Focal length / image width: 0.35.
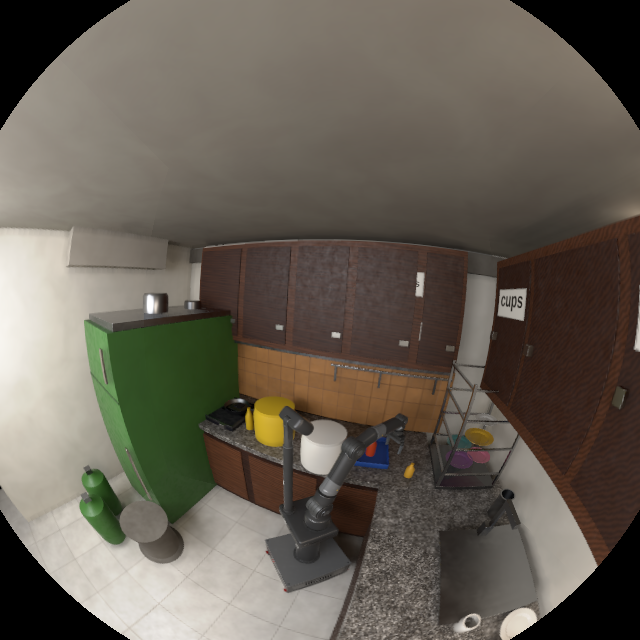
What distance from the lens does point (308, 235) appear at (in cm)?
187.5

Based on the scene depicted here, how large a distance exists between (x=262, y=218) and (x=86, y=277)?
5.861 ft

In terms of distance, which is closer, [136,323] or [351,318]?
[136,323]

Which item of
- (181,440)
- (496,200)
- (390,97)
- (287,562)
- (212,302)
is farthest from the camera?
(212,302)

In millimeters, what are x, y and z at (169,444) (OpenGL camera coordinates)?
(-1212, -1002, -1323)

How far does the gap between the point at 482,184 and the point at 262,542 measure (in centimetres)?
280.3

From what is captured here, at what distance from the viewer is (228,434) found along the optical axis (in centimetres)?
161.9

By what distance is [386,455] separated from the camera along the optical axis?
1502mm

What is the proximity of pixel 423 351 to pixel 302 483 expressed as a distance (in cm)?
139.4

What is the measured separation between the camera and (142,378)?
1145 mm

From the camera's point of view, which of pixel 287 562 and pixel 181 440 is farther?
pixel 181 440

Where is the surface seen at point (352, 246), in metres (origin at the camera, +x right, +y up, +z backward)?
(0.253, 0.573, -1.671)

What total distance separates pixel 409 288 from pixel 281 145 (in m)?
1.305

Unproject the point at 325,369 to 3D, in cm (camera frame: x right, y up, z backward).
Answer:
(5.0, -45.2, -201.5)

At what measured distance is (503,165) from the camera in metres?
0.429

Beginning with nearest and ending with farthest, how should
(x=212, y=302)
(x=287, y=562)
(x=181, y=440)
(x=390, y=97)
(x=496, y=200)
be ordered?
(x=390, y=97) → (x=496, y=200) → (x=287, y=562) → (x=181, y=440) → (x=212, y=302)

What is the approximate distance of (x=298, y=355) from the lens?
6.840 feet

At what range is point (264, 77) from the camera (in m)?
0.274

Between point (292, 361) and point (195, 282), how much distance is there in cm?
167.1

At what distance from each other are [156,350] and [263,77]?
1.605 metres

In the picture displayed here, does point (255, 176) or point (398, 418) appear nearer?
point (255, 176)

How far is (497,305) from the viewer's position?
3.578 feet

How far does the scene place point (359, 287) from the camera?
1.674m
